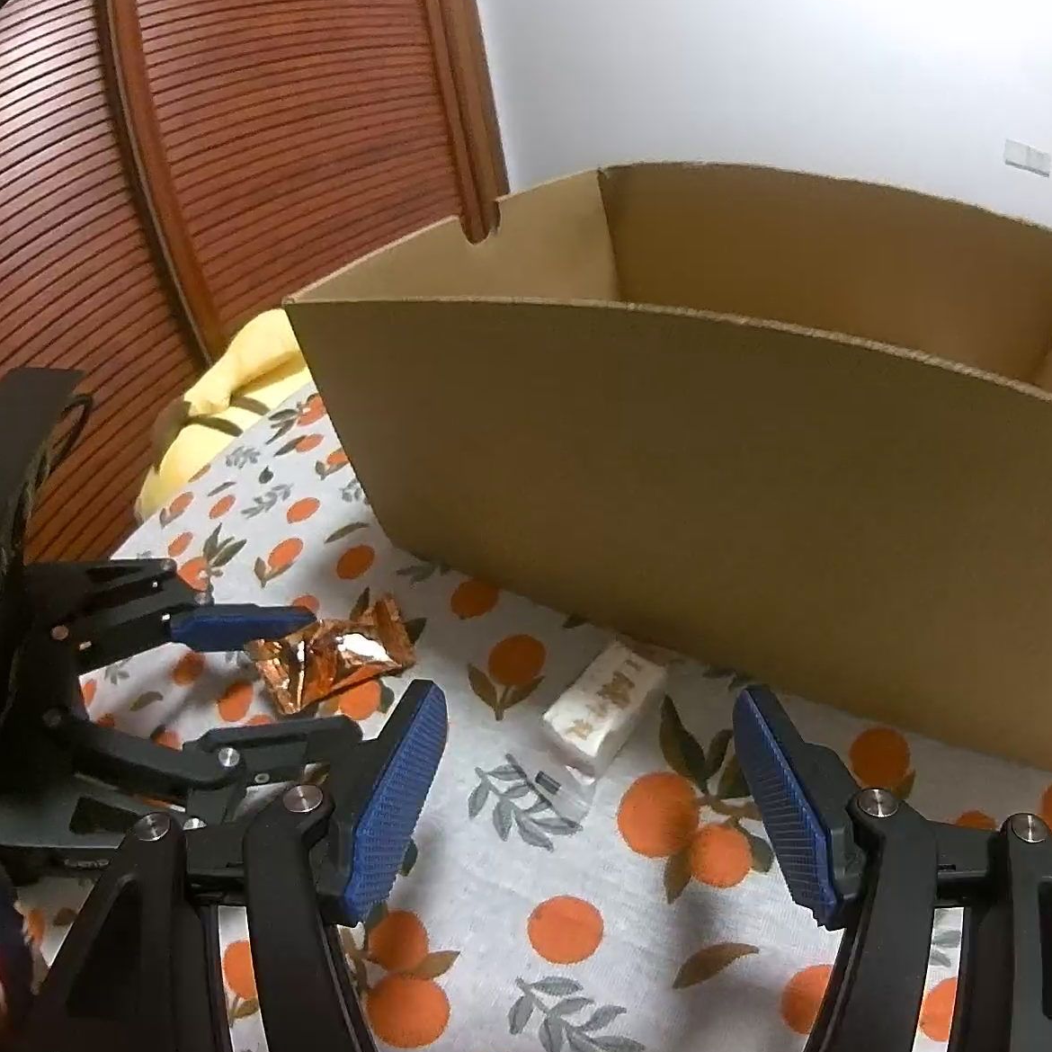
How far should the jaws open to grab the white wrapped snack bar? 2.3 centimeters
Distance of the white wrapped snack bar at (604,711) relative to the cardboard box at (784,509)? 8.1 centimeters
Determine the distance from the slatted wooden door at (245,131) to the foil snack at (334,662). 87.0 centimeters
